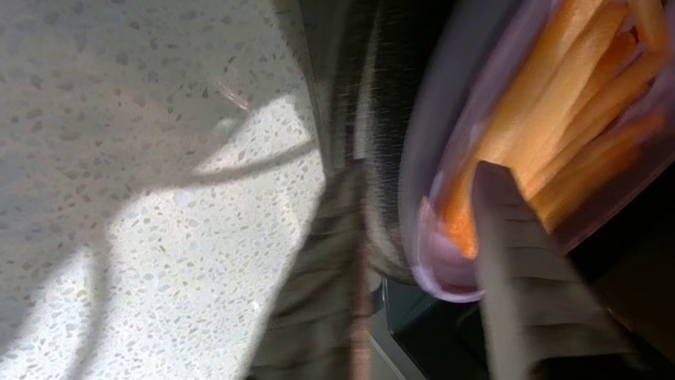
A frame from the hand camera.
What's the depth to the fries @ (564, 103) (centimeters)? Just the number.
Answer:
15.2
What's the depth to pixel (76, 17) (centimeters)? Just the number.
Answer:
12.4
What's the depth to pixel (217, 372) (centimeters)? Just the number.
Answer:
28.9
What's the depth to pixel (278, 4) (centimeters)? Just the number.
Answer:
15.5
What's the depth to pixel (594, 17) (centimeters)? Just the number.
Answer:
13.6
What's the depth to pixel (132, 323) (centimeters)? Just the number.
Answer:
21.4
